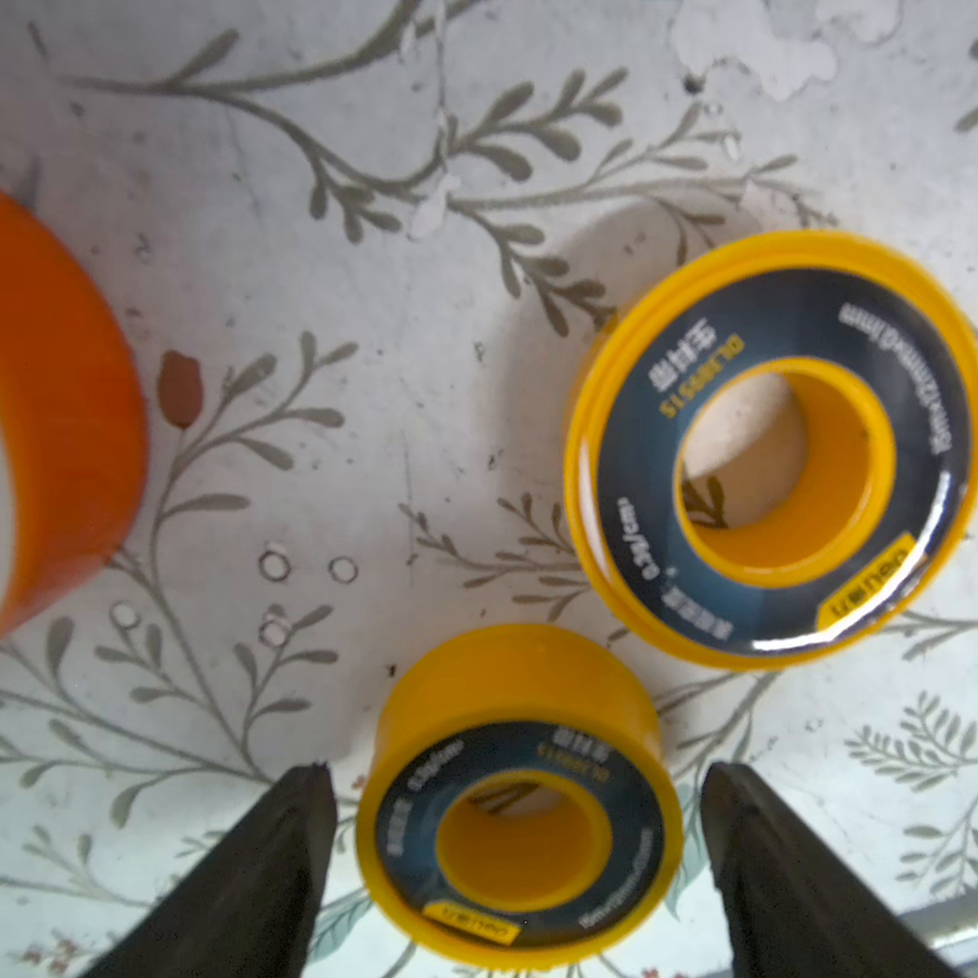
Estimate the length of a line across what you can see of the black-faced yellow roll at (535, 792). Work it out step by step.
True size ≈ 5.0 cm
Edge pixels: (356, 836), (661, 763)
Size in pixels = sqrt((661 - 356)^2 + (836 - 763)^2) = 314 px
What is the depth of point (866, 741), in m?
0.104
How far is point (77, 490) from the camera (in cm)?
7.4
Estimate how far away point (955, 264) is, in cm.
8.2
